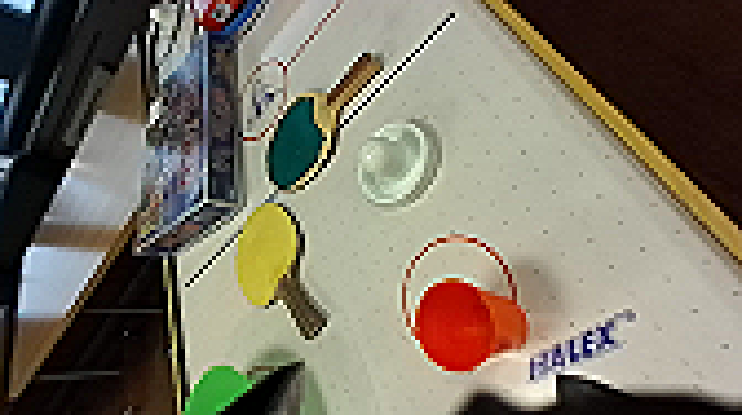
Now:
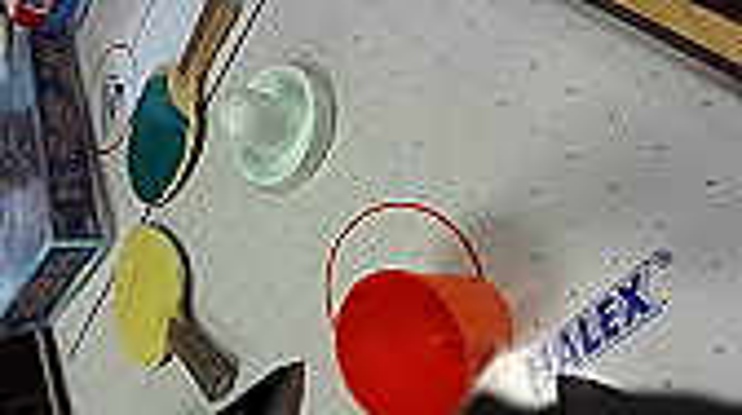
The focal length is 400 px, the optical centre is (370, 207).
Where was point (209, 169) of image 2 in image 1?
[332, 176]
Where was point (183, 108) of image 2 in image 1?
[323, 128]
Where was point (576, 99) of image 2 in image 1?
[601, 204]
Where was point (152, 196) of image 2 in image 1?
[284, 183]
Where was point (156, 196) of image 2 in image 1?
[289, 183]
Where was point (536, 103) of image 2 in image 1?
[576, 199]
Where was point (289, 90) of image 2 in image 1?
[406, 138]
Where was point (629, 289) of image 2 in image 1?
[603, 328]
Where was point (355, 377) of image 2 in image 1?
[428, 340]
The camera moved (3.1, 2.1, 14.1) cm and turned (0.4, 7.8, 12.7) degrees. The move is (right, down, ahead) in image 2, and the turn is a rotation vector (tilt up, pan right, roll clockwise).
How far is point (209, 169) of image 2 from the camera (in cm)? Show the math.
Match in image 1: (332, 176)
Lens distortion: small
Without the rotation = (332, 176) rotated by (-0.4, -7.8, -12.7) degrees = (271, 194)
Disparity in x = 271 - 209 = 62 px
Pixels from centre = 271 - 370 = -99 px
Depth = (focal length × move right - pixels from centre × move ahead) / disparity = (400 × 3.1 - (-99) × 14.1) / 62 = (1240 - (-1395.9)) / 62 = 2635.9 / 62 = 42.5 cm
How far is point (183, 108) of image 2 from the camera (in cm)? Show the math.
Match in image 1: (323, 128)
Lens distortion: small
Without the rotation = (323, 128) rotated by (-0.4, -7.8, -12.7) degrees = (250, 147)
Disparity in x = 250 - 183 = 67 px
Pixels from centre = 250 - 370 = -120 px
Depth = (focal length × move right - pixels from centre × move ahead) / disparity = (400 × 3.1 - (-120) × 14.1) / 67 = (1240 - (-1692)) / 67 = 2932 / 67 = 43.8 cm
